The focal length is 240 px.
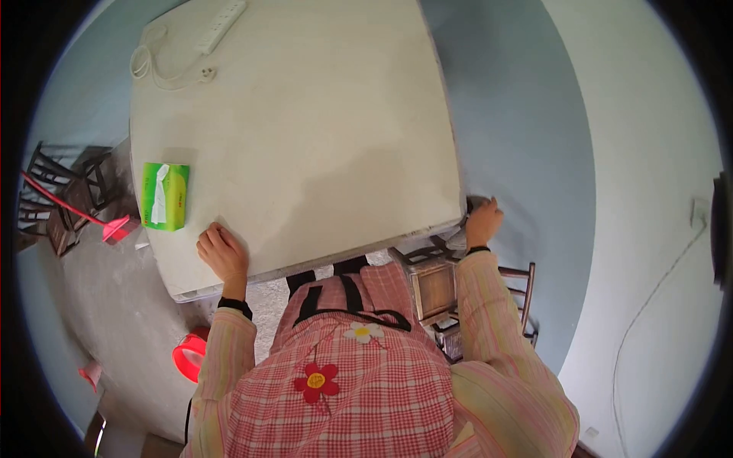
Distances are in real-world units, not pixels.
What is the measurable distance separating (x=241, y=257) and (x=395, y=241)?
35.7 cm

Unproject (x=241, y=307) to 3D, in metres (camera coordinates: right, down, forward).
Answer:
(-0.251, 0.147, 0.385)

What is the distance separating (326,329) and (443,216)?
1.402 feet

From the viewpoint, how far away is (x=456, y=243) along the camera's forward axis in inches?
24.71

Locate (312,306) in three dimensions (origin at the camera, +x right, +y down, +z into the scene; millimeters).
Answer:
(-115, 146, 430)

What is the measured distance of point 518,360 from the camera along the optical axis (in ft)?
0.630

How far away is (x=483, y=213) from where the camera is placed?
0.550 metres

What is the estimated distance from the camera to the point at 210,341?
0.285 metres

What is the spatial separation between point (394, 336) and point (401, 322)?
0.363 ft

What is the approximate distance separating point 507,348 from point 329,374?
0.673 ft

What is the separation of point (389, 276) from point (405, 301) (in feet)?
0.331

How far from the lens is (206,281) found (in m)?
0.453

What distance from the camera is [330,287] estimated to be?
52.4 centimetres

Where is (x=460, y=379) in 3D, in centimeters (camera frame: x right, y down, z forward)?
(8.8, 14.7, 18.6)

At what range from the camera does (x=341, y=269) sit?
843 millimetres

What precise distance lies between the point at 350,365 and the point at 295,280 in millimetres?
964

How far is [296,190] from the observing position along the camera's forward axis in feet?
1.485

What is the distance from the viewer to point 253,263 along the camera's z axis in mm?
466
